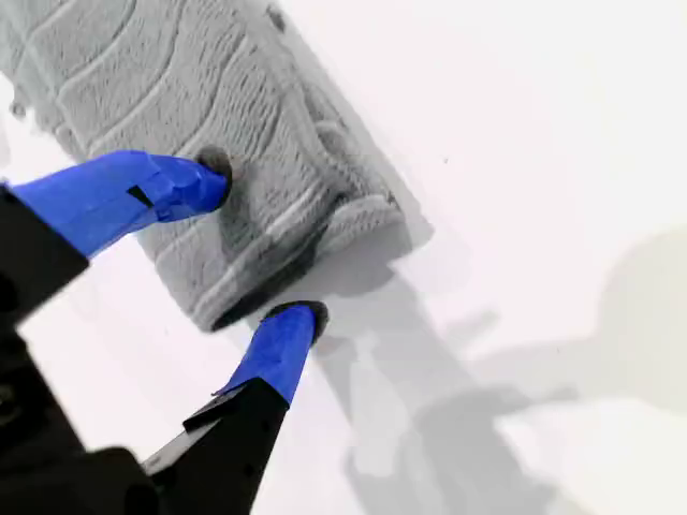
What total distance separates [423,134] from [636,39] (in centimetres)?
5.6

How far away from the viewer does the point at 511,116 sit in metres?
0.131

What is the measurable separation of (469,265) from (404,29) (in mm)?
70

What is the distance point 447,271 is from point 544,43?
0.066 m

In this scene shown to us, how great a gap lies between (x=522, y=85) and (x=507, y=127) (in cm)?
1.1

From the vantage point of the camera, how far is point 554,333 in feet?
0.453

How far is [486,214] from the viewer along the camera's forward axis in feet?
0.458

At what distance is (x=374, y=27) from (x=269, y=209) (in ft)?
0.201

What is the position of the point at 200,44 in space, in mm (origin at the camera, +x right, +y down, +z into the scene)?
(-45, -65, 148)

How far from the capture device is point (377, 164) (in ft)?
0.493

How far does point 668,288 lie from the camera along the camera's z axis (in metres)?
0.124

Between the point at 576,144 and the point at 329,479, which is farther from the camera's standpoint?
the point at 329,479

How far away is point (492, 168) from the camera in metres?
0.136

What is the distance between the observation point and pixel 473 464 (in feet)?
0.508

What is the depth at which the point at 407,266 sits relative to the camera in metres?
0.153

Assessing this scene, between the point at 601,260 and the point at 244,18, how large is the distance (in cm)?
12.2

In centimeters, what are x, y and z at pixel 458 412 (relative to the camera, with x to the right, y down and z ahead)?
(3.5, 5.0, 15.5)

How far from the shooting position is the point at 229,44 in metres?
0.145

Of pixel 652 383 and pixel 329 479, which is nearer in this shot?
pixel 652 383

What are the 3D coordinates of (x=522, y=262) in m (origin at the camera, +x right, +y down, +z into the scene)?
(0.050, 0.001, 0.138)
